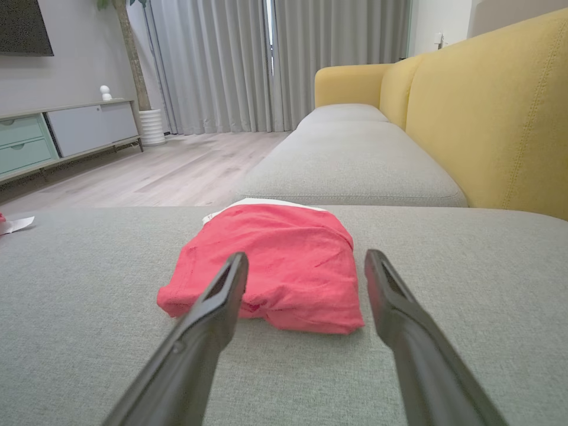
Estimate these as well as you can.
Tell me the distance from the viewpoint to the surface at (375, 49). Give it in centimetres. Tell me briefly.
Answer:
324.3 centimeters.
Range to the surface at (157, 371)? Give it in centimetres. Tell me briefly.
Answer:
Approximately 6.1 centimeters.
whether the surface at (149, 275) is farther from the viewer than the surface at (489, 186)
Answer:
No
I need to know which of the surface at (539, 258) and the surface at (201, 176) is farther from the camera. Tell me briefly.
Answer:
The surface at (201, 176).
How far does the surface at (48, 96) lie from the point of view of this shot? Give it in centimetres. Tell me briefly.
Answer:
Somewhere near 246.6 centimeters.
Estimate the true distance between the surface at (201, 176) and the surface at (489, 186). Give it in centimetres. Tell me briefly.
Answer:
Approximately 182.5 centimeters.
